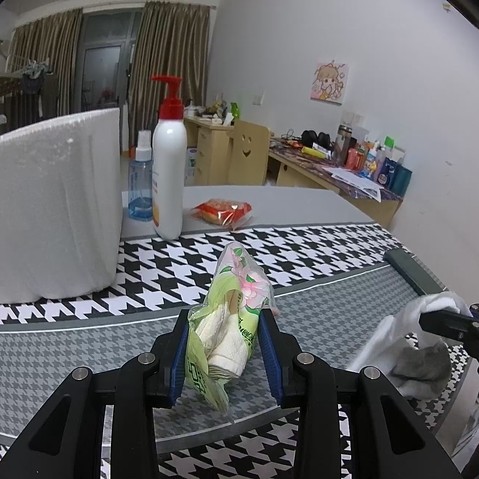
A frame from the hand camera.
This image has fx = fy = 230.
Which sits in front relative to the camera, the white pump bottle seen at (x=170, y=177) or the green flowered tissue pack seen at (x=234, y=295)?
green flowered tissue pack
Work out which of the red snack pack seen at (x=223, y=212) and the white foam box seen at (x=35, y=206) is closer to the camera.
white foam box
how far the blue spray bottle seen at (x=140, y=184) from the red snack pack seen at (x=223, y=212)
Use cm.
12.4
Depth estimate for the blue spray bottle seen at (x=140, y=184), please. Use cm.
28.6
